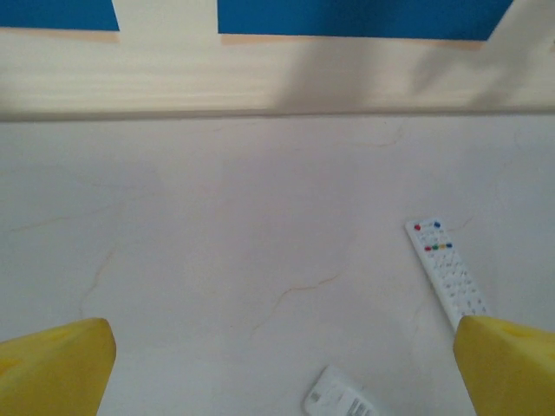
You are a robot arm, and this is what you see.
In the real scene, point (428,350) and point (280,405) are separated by 0.176 metres, point to point.
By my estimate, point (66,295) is 0.368 metres from the camera.
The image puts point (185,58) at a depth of 0.474 metres.
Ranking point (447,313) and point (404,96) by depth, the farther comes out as point (404,96).
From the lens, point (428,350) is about 0.380 metres away.
